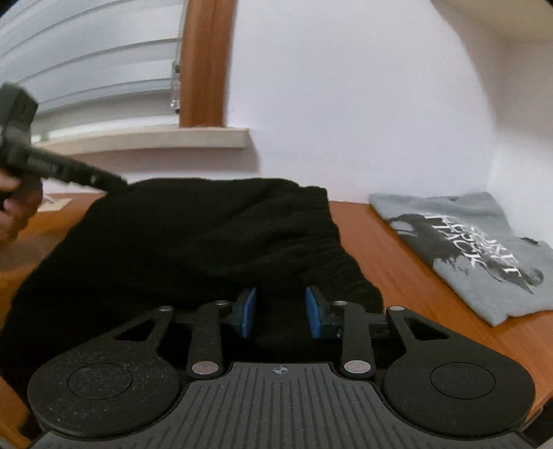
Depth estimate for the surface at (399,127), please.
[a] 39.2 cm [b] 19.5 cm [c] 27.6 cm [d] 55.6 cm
a
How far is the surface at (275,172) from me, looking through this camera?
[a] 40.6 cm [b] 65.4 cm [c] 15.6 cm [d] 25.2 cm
a
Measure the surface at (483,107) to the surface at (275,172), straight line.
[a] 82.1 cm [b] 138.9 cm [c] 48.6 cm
c
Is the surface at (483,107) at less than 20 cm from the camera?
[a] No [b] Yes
a
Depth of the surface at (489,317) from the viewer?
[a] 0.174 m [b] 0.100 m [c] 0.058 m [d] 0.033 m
a
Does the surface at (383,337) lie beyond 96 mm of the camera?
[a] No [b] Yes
a
